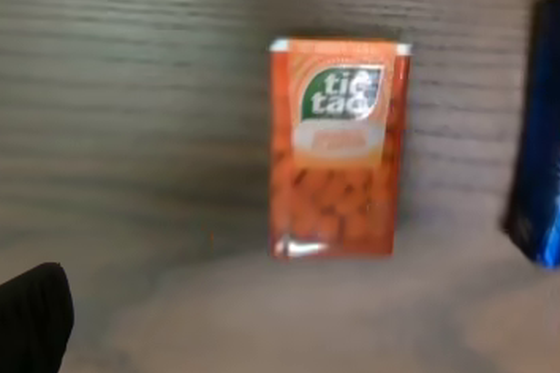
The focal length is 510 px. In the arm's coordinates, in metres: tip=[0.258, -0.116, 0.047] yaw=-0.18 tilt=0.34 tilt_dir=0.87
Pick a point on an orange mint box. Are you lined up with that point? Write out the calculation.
Orange mint box: at (339, 149)
Going straight down, the gripper lands at: (291, 219)
Offset right in the picture ≈ 0.013 m
Offset up in the picture ≈ 0.020 m
Picture right, in the arm's axes = (cos(yaw), sin(yaw)) = (cos(-0.18), sin(-0.18)) = (0.984, -0.179)
Picture up, in the arm's axes = (-sin(yaw), cos(yaw)) = (0.179, 0.984)
Move = offset right × picture right + offset up × picture up = 0.013 × (0.984, -0.179) + 0.020 × (0.179, 0.984) = (0.016, 0.017) m
Target = tip + move = (0.258, -0.116) + (0.016, 0.017) = (0.274, -0.099) m
Length of the move = √(0.016² + 0.017²) = 0.023 m
Lined up (within 0.02 m)? 0.023 ≥ 0.02, so no
